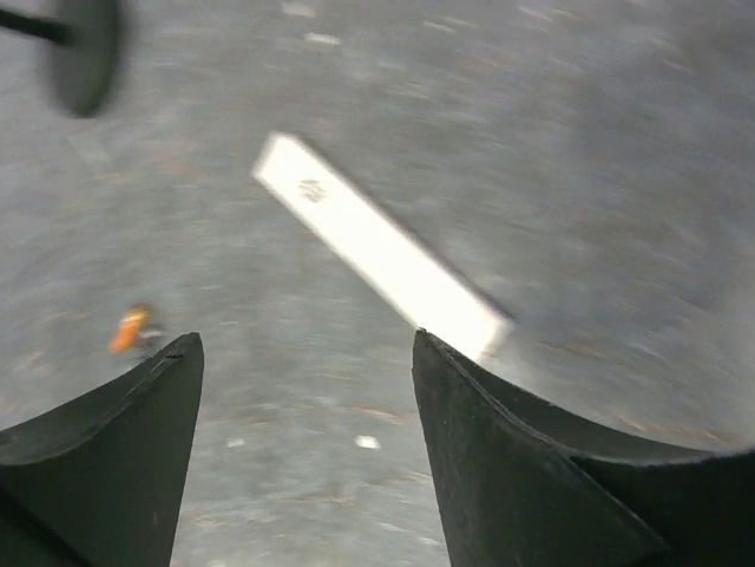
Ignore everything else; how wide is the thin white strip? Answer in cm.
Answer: 3.1 cm
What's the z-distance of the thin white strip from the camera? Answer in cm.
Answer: 24.5 cm
